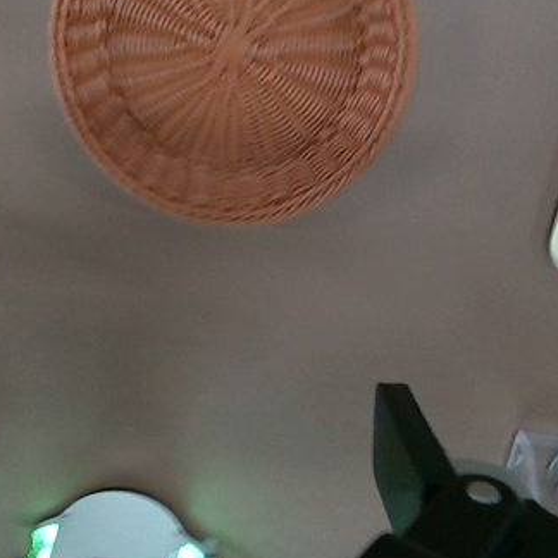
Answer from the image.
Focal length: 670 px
Please estimate the fingertips' distance from the basket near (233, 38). 44.4 cm.
